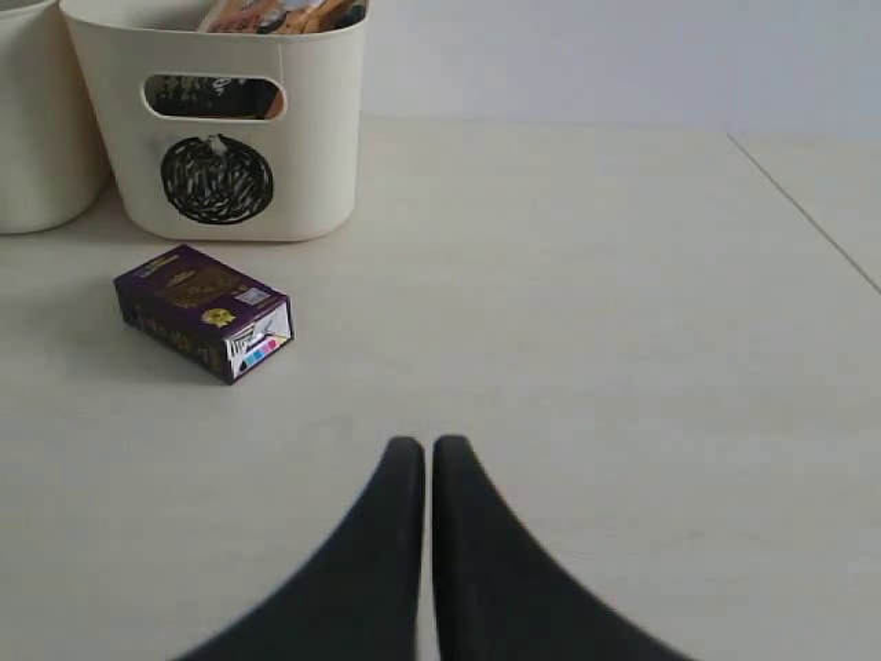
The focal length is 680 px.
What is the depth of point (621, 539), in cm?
30.8
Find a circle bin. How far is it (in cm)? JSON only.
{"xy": [318, 150], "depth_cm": 43.3}
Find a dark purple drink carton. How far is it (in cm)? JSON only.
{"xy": [201, 310], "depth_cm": 36.4}
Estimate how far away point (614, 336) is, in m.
0.420
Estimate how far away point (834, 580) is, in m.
0.299
